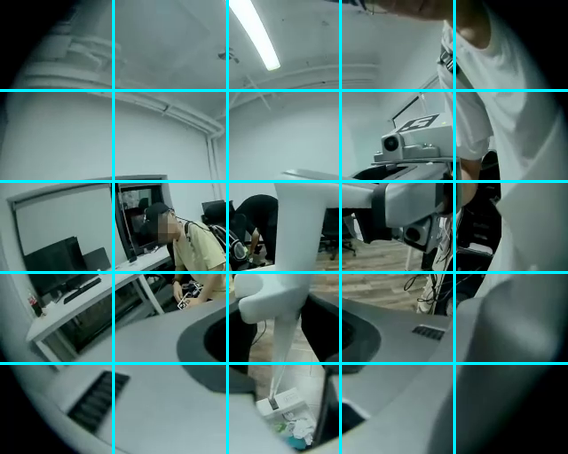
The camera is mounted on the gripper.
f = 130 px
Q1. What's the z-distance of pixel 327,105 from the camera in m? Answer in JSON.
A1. {"result_m": 2.0}

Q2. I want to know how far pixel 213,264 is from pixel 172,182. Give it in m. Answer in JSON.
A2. {"result_m": 1.9}

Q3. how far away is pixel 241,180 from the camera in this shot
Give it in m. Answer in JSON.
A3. {"result_m": 2.8}

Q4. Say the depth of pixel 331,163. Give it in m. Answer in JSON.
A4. {"result_m": 2.3}

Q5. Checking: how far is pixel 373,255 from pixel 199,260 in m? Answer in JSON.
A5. {"result_m": 2.3}

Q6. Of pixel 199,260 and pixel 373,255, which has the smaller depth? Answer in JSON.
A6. {"result": "pixel 199,260"}

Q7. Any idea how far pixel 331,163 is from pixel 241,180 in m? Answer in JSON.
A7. {"result_m": 1.9}

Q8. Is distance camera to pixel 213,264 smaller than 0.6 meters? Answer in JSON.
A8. {"result": false}

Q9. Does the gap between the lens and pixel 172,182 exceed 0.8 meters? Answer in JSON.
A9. {"result": true}

